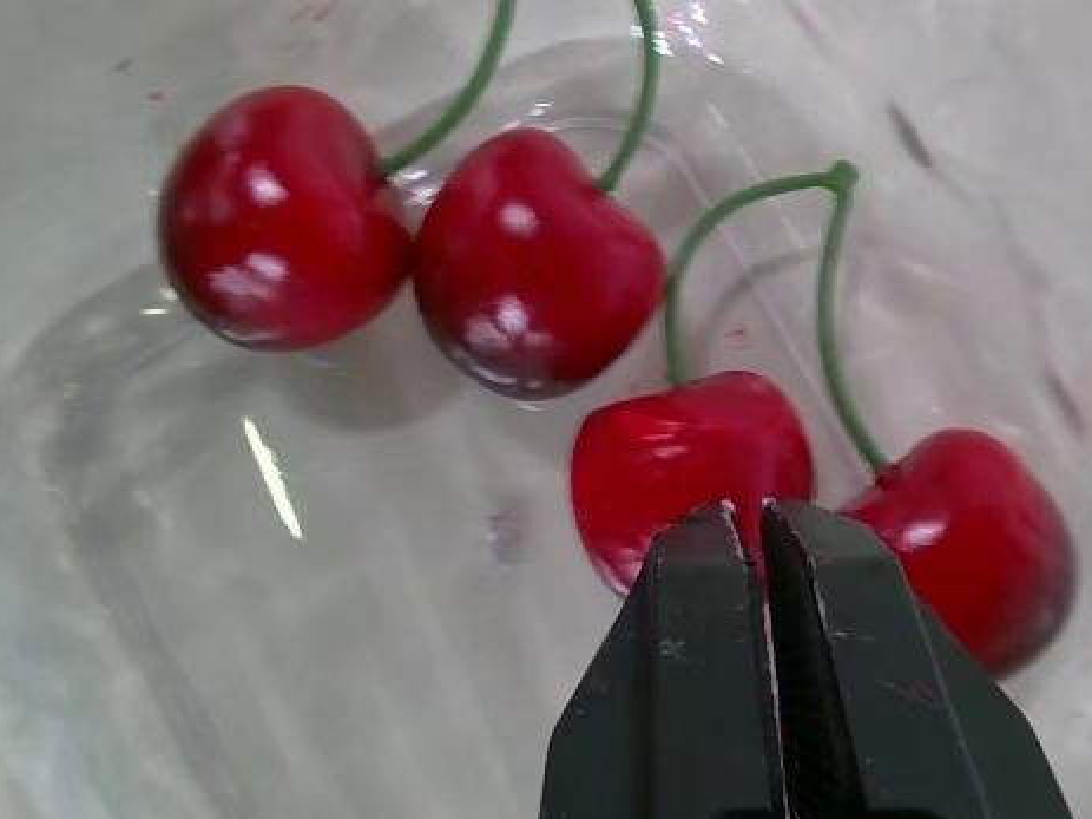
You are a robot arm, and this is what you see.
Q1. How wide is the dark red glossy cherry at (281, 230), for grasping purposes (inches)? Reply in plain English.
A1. A gripper closing on the dark red glossy cherry at (281, 230) needs an opening of about 1.1 inches.

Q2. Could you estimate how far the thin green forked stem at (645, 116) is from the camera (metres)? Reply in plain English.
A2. The thin green forked stem at (645, 116) sits 0.130 metres from the camera.

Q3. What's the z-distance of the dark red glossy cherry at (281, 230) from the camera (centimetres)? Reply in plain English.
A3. Along the camera's viewing axis, the dark red glossy cherry at (281, 230) is 11.1 centimetres out.

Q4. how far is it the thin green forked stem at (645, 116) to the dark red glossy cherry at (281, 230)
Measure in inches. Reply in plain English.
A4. The actual distance between the thin green forked stem at (645, 116) and the dark red glossy cherry at (281, 230) is close to 2.0 inches.

